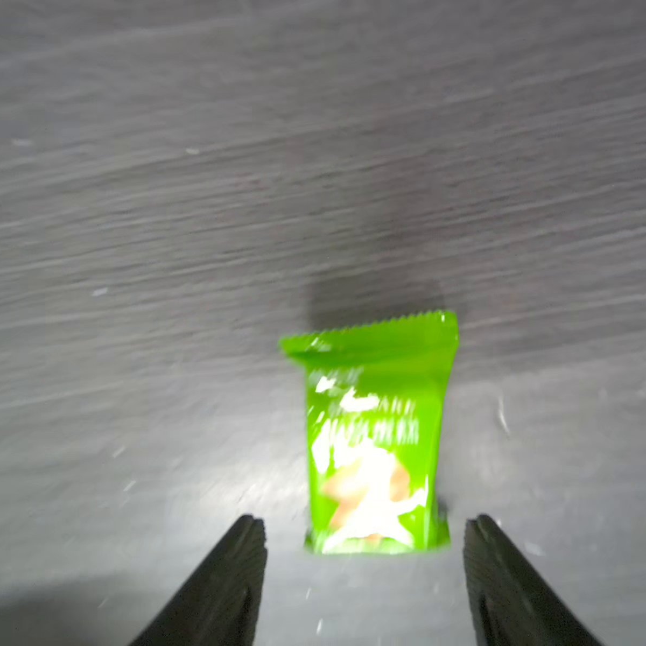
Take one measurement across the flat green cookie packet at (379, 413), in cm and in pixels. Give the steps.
Real span ≈ 7.6 cm
Edge pixels: (368, 325), (397, 552)
Apparent span = √((397 − 368)² + (552 − 325)²) = 229 px
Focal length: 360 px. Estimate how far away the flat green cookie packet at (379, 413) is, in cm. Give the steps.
Distance = focal length × real span ÷ apparent span = 360 × 7.6 ÷ 229 = 11.9 cm
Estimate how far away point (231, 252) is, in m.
0.120
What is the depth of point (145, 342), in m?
0.129
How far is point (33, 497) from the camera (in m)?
0.147
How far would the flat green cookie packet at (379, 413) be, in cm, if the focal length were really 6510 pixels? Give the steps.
Distance = focal length × real span ÷ apparent span = 6510 × 7.6 ÷ 229 = 216.1 cm
